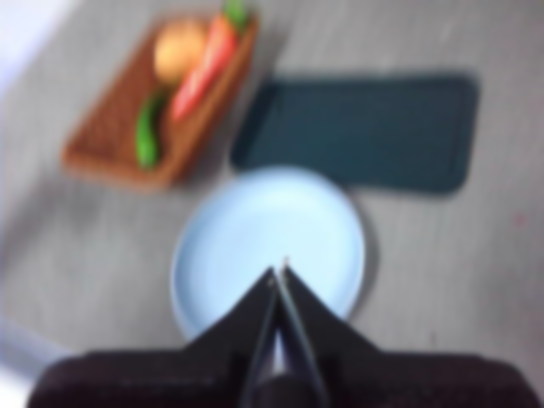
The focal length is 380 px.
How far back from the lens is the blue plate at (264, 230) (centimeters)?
approx. 42.1 centimetres
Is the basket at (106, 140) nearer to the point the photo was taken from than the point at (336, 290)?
no
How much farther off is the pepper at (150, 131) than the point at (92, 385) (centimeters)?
approx. 47.7 centimetres
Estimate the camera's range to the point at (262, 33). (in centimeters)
approx. 59.4 centimetres
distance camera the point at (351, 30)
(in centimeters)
approx. 53.1 centimetres
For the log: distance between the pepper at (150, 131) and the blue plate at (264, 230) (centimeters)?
approx. 23.3 centimetres
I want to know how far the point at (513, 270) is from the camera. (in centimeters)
approx. 32.3 centimetres
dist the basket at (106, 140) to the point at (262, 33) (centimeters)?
approx. 28.3 centimetres
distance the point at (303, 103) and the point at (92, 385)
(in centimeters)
approx. 46.4 centimetres
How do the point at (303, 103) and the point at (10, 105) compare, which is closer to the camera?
the point at (303, 103)
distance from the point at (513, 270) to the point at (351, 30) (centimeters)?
approx. 37.4 centimetres
